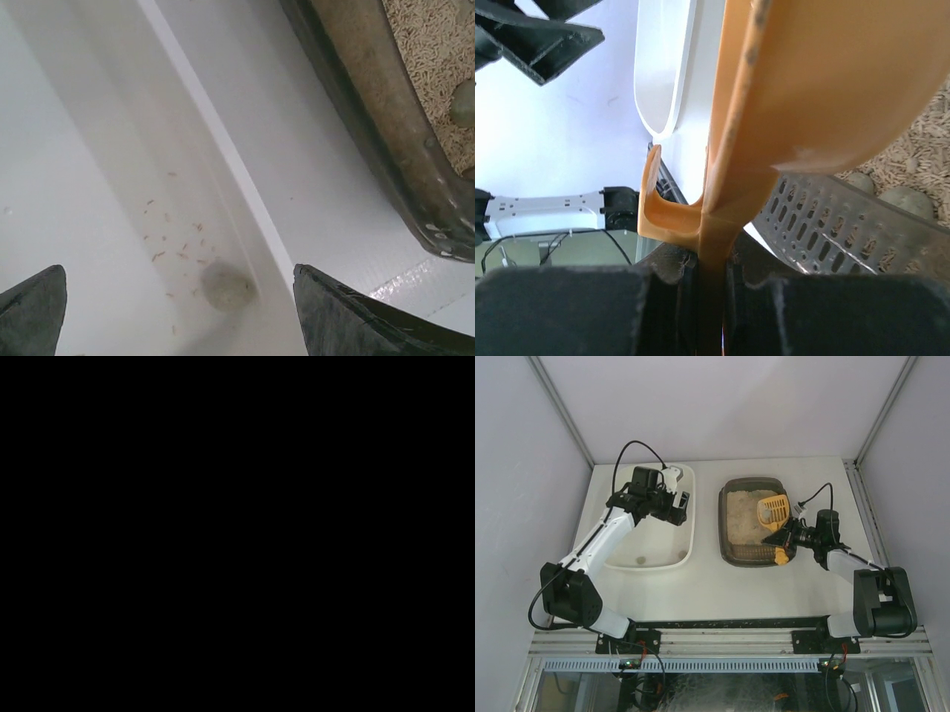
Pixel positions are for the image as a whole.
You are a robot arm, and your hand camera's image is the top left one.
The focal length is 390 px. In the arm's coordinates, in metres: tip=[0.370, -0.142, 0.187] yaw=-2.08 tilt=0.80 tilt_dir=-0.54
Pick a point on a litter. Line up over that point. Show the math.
Litter: pixel (470, 102)
Going straight down, the gripper lands at: (175, 233)
Offset right in the image: about 0.231 m
Offset up in the image: about 0.101 m
Image right, in the arm's axes = (cos(yaw), sin(yaw)) = (cos(-2.08), sin(-2.08)) = (-0.487, -0.873)
Image up, in the arm's axes = (-sin(yaw), cos(yaw)) = (0.873, -0.487)
Move = offset right * image right + offset up * image up = 0.231 * (-0.487, -0.873) + 0.101 * (0.873, -0.487) = (-0.024, -0.251) m
Target = tip + move = (0.370, -0.142) + (-0.024, -0.251) = (0.346, -0.393) m
Length of the move = sqrt((-0.024)^2 + (-0.251)^2) = 0.252 m
Lined up to begin with (within 0.02 m)? 0.252 >= 0.02, so no
